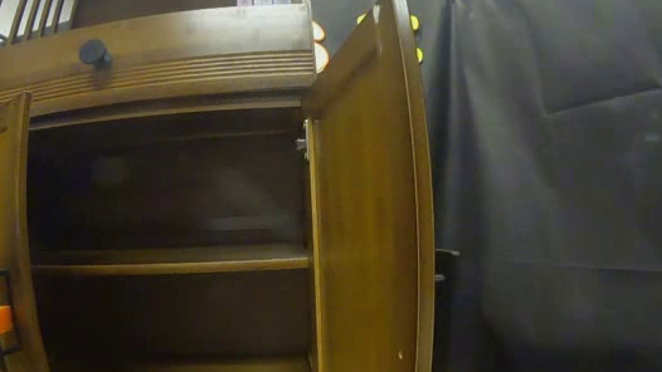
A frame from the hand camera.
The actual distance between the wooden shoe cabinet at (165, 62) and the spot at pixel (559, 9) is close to 883 mm.
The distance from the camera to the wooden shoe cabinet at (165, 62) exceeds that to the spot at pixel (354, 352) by 137 mm.
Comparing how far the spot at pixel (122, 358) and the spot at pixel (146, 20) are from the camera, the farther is the spot at pixel (122, 358).
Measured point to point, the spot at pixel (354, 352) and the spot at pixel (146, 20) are 526 mm apart.
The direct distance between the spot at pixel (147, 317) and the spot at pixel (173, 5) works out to 815 mm.
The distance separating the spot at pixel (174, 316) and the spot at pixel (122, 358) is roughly 165 mm.
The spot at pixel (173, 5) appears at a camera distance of 812 mm.
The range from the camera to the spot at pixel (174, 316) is 773 mm.
